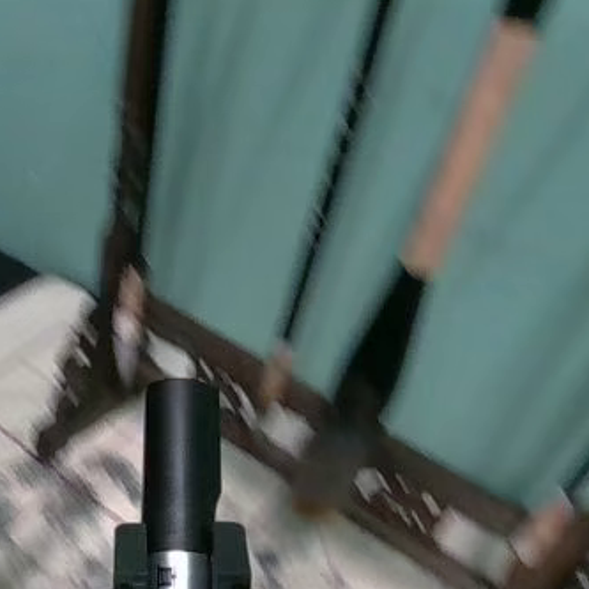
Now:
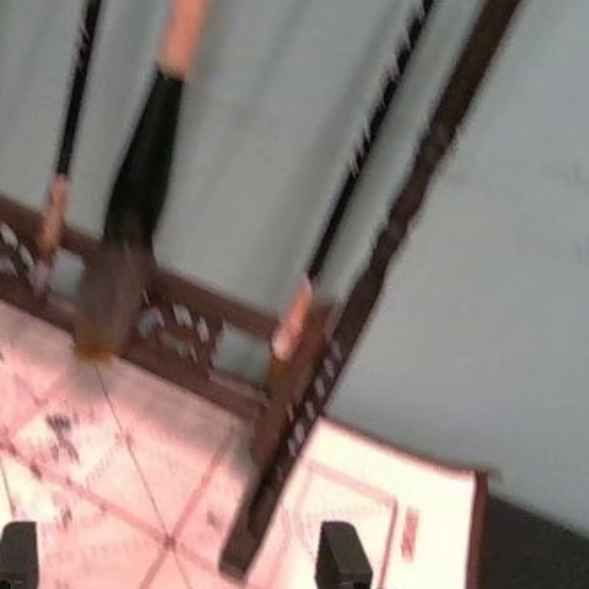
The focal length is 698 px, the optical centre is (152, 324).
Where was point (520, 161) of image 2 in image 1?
out of view
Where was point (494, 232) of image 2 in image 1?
out of view
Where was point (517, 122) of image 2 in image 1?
out of view
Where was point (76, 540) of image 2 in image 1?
out of view
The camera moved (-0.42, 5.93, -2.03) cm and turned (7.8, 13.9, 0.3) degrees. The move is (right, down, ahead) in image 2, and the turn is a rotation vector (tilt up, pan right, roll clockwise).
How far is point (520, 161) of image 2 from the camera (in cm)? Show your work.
Match in image 1: out of view, so can't triangulate
Depth ≈ 34.2 cm
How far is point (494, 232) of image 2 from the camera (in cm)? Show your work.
Match in image 1: out of view, so can't triangulate
Depth ≈ 35.9 cm
